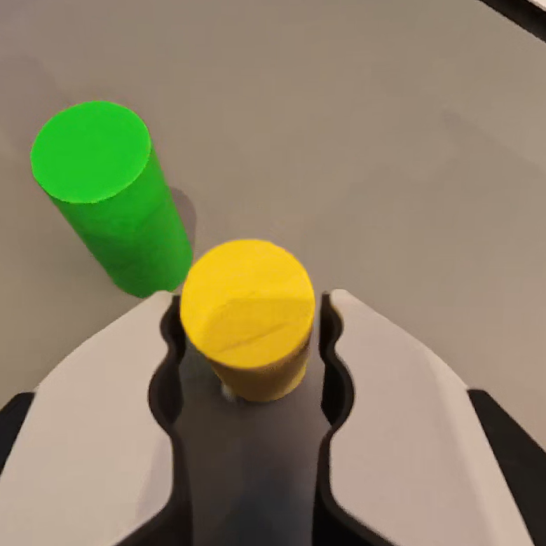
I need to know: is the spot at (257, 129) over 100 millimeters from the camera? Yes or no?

yes

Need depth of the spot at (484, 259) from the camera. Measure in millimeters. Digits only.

184

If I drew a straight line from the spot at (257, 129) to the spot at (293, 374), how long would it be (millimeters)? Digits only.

110

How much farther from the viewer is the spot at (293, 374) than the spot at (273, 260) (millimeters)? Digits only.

23

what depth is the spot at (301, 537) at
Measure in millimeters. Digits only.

146

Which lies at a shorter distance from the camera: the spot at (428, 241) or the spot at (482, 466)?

spot at (482, 466)

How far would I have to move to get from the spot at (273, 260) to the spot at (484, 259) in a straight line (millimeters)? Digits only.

100

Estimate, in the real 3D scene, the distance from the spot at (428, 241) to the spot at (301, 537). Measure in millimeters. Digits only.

110

